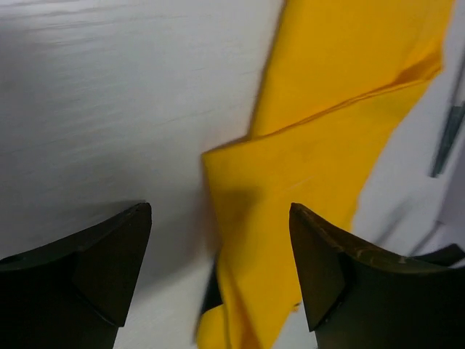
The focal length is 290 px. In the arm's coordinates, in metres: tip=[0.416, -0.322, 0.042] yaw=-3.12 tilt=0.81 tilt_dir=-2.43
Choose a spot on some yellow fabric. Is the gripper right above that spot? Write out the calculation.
Yellow fabric: pixel (352, 65)
Spot straight below the gripper: (194, 194)
Offset right in the image: about 0.122 m
Offset up in the image: about 0.068 m
Image right, in the arm's axes = (cos(yaw), sin(yaw)) = (cos(-3.12), sin(-3.12)) = (-1.000, -0.022)
Image up, in the arm's axes = (-sin(yaw), cos(yaw)) = (0.022, -1.000)
Move = offset right * image right + offset up * image up = 0.122 * (-1.000, -0.022) + 0.068 * (0.022, -1.000) = (-0.121, -0.071) m
Target = tip + move = (0.416, -0.322) + (-0.121, -0.071) = (0.295, -0.393) m
Length of the move = sqrt((-0.121)^2 + (-0.071)^2) = 0.140 m
Lined up (within 0.02 m)? 0.140 >= 0.02, so no
